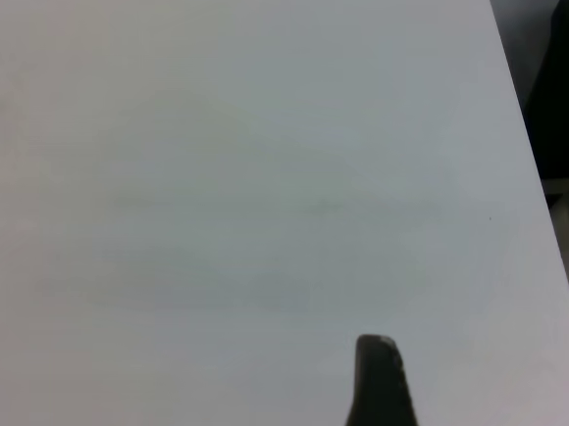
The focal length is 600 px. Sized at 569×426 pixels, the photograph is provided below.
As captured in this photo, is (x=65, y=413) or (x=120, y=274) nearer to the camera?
(x=65, y=413)

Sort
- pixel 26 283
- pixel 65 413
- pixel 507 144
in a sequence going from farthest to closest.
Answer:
pixel 507 144 > pixel 26 283 > pixel 65 413

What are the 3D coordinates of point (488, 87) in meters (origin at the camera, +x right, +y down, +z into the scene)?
(0.209, -0.129, 0.622)

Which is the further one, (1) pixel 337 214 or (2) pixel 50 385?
(1) pixel 337 214

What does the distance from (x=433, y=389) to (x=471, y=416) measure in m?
0.03

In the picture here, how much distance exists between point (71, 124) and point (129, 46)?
11.1cm

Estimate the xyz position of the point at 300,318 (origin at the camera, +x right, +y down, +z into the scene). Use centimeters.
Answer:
(1.3, 8.6, 48.5)

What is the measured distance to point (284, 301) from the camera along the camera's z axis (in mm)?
492

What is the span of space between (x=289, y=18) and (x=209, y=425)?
431 mm

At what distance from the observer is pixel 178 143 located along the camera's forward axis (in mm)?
563

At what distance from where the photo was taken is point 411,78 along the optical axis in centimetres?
62.1

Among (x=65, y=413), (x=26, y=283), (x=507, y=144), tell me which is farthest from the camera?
(x=507, y=144)

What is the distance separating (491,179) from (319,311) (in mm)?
214

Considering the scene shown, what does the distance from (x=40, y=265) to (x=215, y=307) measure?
14.9 centimetres

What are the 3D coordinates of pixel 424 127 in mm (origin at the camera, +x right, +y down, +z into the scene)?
(137, -84, 591)

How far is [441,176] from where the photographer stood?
22.21 inches

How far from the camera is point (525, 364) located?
18.84 inches

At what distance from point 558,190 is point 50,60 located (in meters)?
0.79

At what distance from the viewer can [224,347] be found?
46.9 centimetres

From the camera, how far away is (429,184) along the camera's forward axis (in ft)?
1.83

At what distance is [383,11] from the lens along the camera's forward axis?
2.188ft

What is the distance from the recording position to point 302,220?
0.53 metres

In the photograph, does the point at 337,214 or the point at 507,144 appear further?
the point at 507,144
